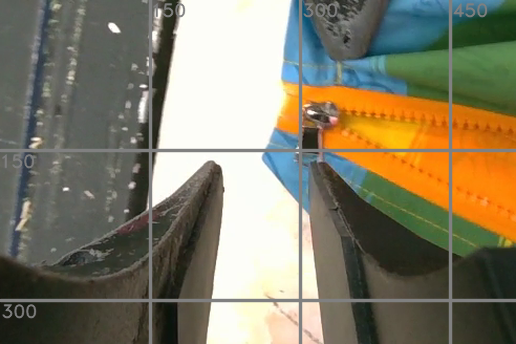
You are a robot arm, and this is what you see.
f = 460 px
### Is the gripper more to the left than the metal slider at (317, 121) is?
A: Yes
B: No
A: Yes

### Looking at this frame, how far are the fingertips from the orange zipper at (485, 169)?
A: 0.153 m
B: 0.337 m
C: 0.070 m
C: 0.070 m

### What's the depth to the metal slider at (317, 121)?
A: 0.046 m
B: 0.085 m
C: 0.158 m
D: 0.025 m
C: 0.158 m

